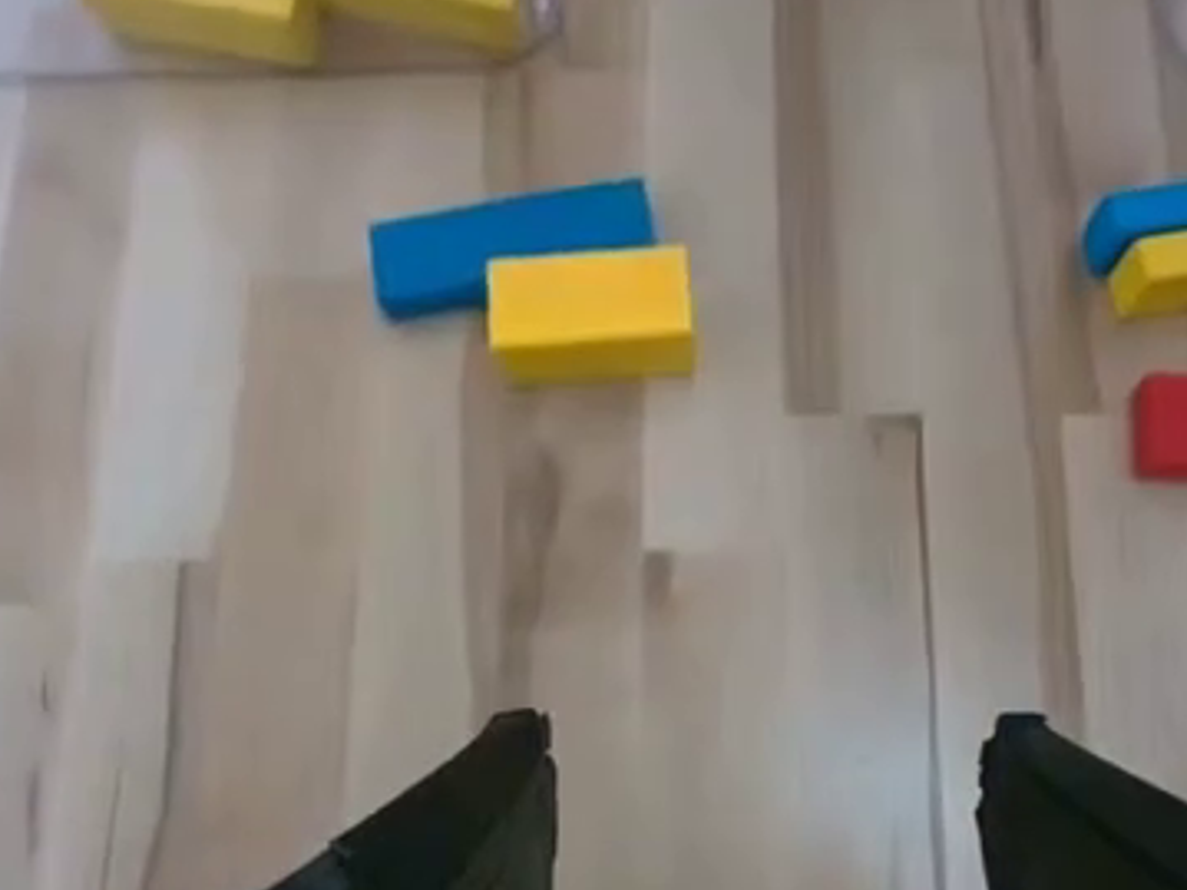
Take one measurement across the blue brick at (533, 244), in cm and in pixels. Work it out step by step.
Real size ≈ 9.0 cm
Opposite edges: (374, 275), (653, 221)
Size in pixels = √((653 - 374)² + (275 - 221)²) = 284 px
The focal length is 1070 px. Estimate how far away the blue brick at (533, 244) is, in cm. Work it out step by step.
Distance from the camera = focal length × real size / size in pixels = 1070 × 9.0 / 284 = 33.9 cm
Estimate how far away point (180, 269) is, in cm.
35.8
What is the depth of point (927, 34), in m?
0.372
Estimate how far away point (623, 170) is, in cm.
36.3
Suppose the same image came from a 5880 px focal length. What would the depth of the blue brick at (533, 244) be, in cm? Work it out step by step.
Distance from the camera = focal length × real size / size in pixels = 5880 × 9.0 / 284 = 186.3 cm
